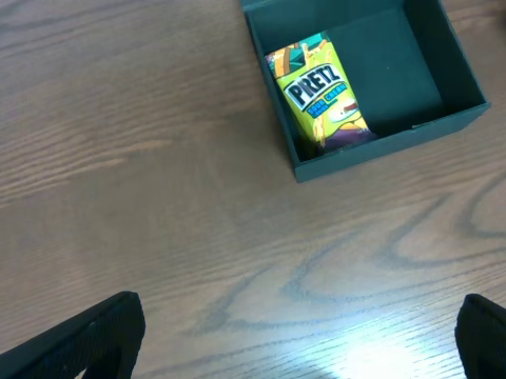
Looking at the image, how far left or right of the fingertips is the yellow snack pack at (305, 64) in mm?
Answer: 9 millimetres right
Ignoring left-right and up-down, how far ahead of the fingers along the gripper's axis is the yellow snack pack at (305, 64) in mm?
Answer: About 345 millimetres
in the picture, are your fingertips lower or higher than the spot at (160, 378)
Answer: Higher
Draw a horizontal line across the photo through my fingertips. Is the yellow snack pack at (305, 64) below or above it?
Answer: Above
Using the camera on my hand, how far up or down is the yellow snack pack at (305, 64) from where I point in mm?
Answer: 29 millimetres up
